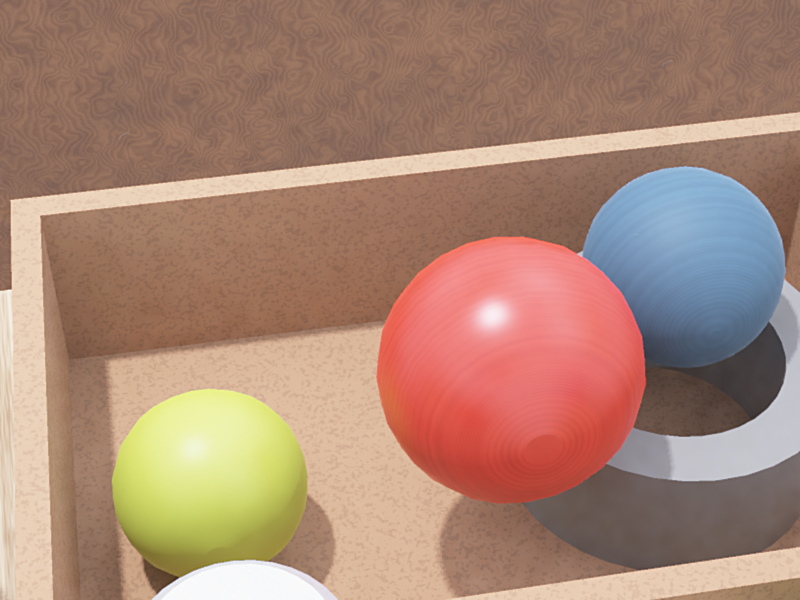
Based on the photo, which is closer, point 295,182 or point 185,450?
point 185,450

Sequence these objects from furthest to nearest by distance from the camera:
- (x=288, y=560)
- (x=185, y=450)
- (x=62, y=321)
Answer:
(x=62, y=321)
(x=288, y=560)
(x=185, y=450)

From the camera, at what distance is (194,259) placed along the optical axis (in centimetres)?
58.4

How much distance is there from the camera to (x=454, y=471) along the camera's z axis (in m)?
0.468

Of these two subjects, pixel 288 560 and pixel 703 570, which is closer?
pixel 703 570

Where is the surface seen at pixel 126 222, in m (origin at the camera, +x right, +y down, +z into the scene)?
(-0.096, -0.027, 0.566)

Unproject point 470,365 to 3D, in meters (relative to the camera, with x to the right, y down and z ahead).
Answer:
(0.020, 0.018, 0.452)

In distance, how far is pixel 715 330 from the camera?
514mm

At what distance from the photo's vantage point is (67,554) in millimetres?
503

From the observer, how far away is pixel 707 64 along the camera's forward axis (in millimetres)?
1093

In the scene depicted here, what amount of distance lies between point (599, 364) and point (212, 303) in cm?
19.2

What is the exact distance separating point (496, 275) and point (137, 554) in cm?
16.9

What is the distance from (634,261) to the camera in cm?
51.3

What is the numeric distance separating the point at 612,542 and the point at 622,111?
2.014ft

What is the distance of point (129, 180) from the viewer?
41.43 inches

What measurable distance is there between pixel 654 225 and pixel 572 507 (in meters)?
0.097

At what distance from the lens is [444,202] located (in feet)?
1.924
